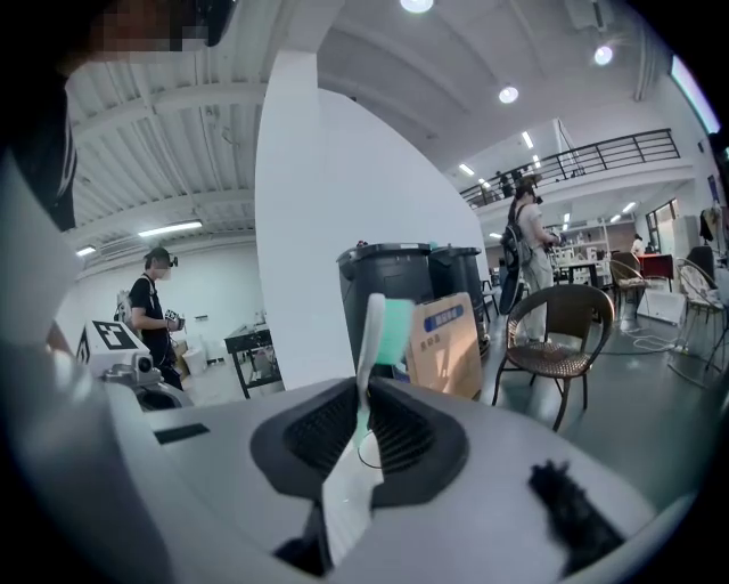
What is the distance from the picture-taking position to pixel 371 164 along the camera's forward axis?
1.635 metres

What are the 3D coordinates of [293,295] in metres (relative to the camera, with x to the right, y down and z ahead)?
(-0.216, 0.010, 0.485)

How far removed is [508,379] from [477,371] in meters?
0.352

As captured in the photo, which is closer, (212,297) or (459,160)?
(212,297)

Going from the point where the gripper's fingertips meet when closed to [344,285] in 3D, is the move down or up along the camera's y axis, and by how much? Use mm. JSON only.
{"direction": "up", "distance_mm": 94}

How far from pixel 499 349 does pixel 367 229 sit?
1792mm

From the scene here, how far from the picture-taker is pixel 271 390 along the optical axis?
1835 millimetres

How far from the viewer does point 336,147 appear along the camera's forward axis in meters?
1.405

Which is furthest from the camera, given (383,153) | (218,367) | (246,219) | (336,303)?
(246,219)

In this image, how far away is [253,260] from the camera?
11.146 feet

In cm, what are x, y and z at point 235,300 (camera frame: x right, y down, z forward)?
(-278.4, 16.5, 313.5)

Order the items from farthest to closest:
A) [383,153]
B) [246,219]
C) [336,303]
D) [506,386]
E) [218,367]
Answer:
[246,219] > [218,367] > [383,153] > [506,386] > [336,303]

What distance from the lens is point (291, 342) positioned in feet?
1.553

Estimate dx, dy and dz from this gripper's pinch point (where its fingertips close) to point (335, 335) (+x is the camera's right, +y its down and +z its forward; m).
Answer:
(-0.094, 0.088, 0.441)

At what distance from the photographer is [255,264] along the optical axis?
134.38 inches

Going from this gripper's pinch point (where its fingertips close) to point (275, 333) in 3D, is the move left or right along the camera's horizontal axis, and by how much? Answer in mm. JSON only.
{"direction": "left", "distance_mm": 255}

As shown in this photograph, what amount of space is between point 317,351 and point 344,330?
0.373 ft

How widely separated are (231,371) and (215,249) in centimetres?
254.6

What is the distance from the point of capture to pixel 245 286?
10.728ft

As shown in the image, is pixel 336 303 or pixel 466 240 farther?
pixel 466 240

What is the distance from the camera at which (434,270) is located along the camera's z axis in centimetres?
139.3

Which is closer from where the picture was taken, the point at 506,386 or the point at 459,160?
the point at 506,386

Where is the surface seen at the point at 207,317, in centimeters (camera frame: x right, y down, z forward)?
(-329.5, 51.7, 281.1)

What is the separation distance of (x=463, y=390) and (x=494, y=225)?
5764mm

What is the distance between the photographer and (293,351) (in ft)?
1.559

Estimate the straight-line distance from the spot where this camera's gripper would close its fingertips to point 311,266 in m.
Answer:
0.463

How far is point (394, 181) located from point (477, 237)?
230.9 cm
